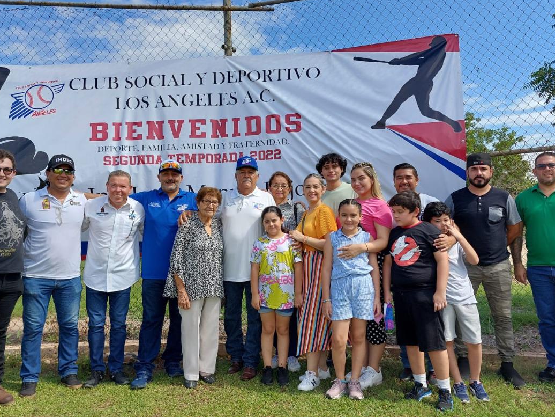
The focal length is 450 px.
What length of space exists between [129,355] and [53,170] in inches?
74.2

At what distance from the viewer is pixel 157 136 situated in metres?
4.50

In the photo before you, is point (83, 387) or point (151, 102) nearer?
point (83, 387)

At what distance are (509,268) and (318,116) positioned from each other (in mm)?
2135

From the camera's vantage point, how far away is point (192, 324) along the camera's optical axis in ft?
11.7

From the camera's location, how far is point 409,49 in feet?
14.2

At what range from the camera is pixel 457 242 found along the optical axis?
340 cm

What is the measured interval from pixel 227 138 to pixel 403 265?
215 cm

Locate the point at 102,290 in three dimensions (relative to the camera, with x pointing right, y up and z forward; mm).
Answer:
(-1398, -647, 3514)

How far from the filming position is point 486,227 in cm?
356

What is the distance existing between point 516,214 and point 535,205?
0.57 ft

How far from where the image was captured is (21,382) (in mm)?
3630

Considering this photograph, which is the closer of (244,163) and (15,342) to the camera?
(244,163)

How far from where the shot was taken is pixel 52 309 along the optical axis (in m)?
5.67

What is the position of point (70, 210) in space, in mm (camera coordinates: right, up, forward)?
(-1652, -12, 3500)

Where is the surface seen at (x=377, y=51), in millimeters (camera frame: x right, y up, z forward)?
(974, 1529, 4379)

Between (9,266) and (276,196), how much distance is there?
2.07 meters

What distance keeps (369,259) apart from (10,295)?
264 centimetres

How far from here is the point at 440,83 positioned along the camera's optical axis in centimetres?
425

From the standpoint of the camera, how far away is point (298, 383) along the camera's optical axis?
358 cm

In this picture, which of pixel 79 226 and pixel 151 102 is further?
pixel 151 102
